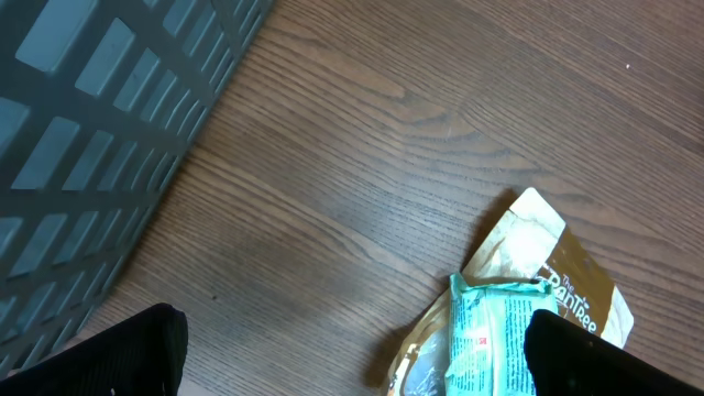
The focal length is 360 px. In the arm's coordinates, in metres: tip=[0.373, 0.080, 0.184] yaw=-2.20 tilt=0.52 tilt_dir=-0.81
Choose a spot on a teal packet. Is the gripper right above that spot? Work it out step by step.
Teal packet: at (492, 308)
Spot straight below the gripper: (328, 253)
Offset right in the image: about 0.114 m
Offset up in the image: about -0.034 m
Image right, in the arm's axes = (cos(yaw), sin(yaw)) = (cos(-2.20), sin(-2.20)) = (-0.589, -0.808)
Image up, in the arm's axes = (-sin(yaw), cos(yaw)) = (0.808, -0.589)
Move = offset right * image right + offset up * image up = 0.114 * (-0.589, -0.808) + (-0.034) * (0.808, -0.589) = (-0.095, -0.072) m
Target = tip + move = (0.373, 0.080) + (-0.095, -0.072) = (0.278, 0.008) m
Length of the move = sqrt((-0.095)^2 + (-0.072)^2) = 0.119 m
Lined up (within 0.02 m)? 0.119 >= 0.02, so no
